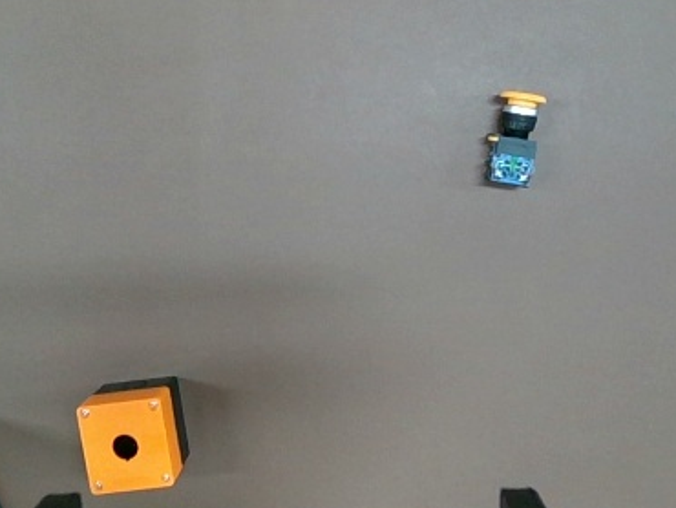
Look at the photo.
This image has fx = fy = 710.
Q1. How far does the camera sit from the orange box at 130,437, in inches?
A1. 23.8

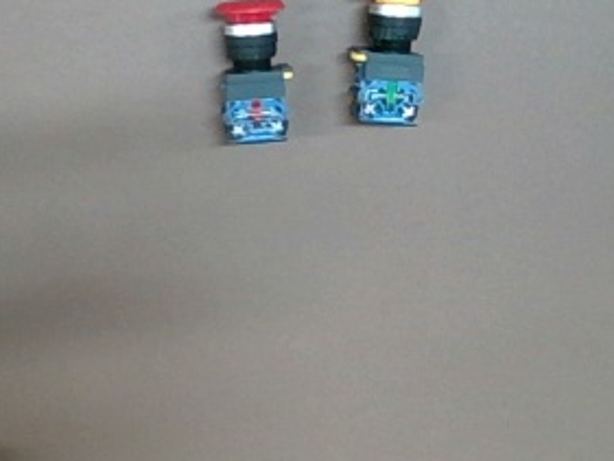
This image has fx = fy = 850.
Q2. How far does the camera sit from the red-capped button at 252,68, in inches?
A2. 18.4

